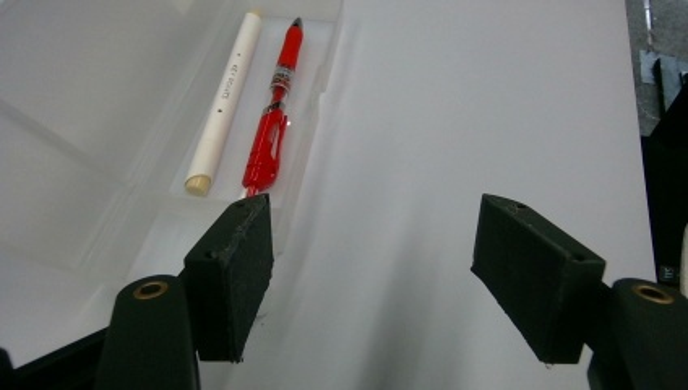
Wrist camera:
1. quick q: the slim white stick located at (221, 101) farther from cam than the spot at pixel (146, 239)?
yes
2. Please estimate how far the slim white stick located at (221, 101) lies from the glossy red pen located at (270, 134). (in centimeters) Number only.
4
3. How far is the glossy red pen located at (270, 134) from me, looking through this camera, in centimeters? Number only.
19
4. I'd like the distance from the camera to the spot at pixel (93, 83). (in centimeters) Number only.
22
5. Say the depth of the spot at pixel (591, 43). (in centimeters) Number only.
24
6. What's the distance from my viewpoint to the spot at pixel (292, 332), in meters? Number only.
0.15
